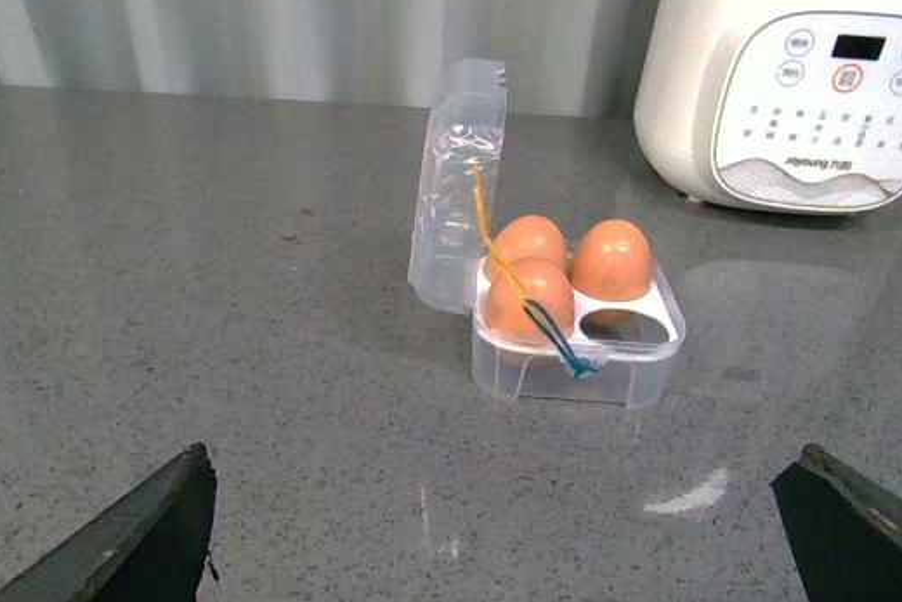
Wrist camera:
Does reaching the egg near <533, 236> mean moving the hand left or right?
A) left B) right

B) right

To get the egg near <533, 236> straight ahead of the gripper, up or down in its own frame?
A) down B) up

A) down

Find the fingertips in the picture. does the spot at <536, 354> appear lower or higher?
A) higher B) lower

A) higher

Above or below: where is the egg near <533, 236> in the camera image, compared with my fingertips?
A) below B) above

B) above

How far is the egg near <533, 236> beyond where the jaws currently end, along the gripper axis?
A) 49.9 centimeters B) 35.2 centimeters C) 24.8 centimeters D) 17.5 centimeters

C) 24.8 centimeters

